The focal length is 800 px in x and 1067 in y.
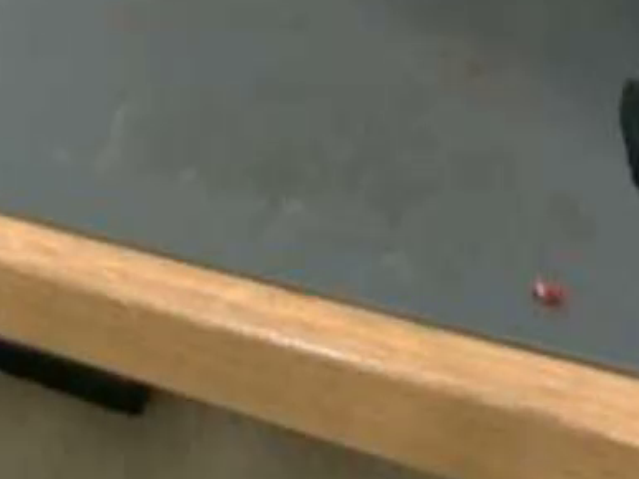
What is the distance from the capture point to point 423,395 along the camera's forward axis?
239mm

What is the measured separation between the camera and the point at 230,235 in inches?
10.38

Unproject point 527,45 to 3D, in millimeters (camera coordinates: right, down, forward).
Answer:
(88, -63, 353)

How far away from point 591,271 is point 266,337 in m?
0.10

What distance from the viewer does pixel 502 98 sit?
1.059 feet

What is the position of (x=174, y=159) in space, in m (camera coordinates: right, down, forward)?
(-0.053, -0.022, 0.287)

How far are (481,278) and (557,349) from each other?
0.03 meters

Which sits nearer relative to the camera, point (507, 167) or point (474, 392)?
point (474, 392)

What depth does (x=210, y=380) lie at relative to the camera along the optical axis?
25.2 cm

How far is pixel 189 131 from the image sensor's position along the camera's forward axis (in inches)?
11.82

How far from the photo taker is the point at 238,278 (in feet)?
0.83

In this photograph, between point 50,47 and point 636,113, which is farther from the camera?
point 50,47

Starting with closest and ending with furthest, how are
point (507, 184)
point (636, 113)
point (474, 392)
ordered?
point (636, 113)
point (474, 392)
point (507, 184)

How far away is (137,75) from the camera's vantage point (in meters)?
0.33

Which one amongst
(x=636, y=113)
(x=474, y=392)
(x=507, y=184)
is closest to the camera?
(x=636, y=113)

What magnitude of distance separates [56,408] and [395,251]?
111.5 cm

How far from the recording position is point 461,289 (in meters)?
0.25

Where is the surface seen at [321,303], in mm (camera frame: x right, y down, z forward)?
(0, 14, 249)

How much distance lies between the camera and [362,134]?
30.3 centimetres

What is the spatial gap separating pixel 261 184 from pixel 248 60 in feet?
0.23

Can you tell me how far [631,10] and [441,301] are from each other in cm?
19.0

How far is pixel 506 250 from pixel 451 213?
2.0cm
